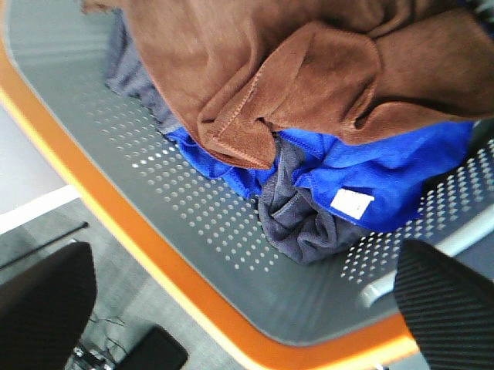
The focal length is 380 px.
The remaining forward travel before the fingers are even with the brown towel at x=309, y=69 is nineteen centimetres.
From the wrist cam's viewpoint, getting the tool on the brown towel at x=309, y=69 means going up.
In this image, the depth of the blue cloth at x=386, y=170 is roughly thirty centimetres.
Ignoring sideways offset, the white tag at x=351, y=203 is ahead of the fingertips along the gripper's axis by nineteen centimetres.
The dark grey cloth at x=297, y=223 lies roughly twenty-five centimetres from the fingertips.
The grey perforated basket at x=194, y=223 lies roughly twenty-one centimetres from the fingertips.
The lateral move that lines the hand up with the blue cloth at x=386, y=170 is eleven centimetres right.
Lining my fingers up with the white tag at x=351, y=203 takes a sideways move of nine centimetres right.
